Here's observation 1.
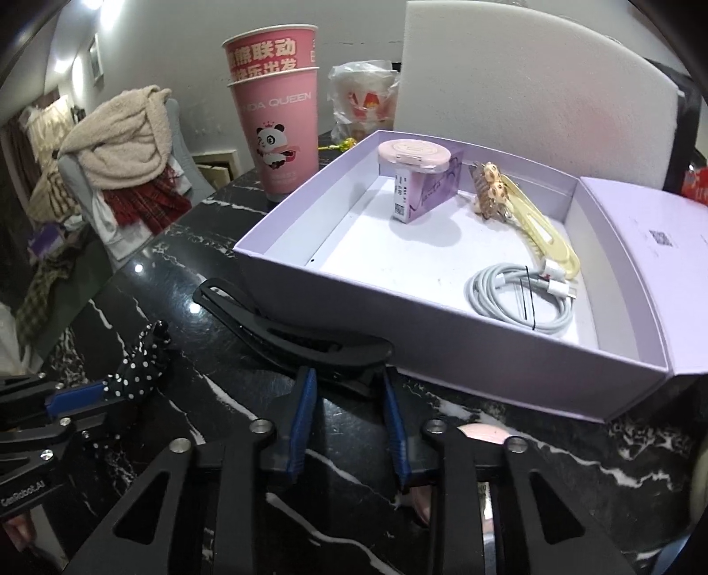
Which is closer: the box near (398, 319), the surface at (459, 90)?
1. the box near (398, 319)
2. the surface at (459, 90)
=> 1.
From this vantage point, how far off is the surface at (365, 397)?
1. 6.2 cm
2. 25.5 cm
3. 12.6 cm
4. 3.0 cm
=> 3.
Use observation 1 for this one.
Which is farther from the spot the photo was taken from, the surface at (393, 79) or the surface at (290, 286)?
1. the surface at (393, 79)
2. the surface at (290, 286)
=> 1.
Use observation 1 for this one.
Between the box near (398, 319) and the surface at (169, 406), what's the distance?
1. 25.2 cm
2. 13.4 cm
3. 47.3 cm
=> 2.
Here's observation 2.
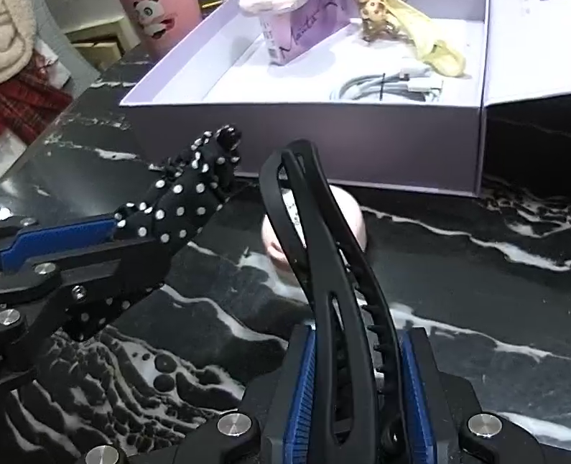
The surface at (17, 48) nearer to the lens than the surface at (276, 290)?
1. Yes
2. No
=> 2.
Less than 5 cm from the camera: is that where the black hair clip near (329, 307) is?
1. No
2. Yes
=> 1.
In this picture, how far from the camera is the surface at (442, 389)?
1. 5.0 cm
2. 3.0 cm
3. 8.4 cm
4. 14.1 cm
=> 3.
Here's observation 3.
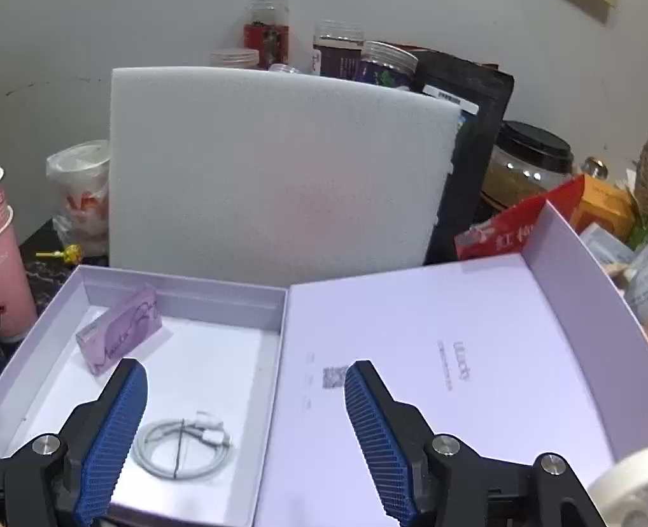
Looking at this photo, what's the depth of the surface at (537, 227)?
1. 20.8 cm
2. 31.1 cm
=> 2.
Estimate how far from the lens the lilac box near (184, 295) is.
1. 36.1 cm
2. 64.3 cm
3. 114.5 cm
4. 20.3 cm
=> 1.
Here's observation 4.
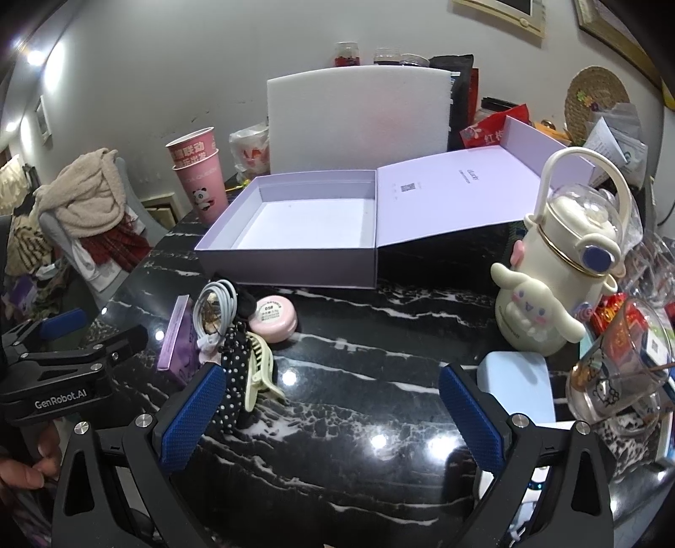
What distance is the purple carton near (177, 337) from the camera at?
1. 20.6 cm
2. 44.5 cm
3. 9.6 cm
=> 1.
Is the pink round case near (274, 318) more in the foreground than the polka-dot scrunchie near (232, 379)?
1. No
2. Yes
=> 1.
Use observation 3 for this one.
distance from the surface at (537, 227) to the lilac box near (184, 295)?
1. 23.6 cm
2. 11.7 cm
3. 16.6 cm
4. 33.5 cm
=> 4.
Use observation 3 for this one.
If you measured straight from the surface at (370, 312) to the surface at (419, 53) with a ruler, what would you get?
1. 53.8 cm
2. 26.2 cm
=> 2.
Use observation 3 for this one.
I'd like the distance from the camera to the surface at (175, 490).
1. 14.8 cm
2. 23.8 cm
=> 2.
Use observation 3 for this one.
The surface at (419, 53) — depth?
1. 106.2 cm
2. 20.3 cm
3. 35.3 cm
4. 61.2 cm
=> 3.
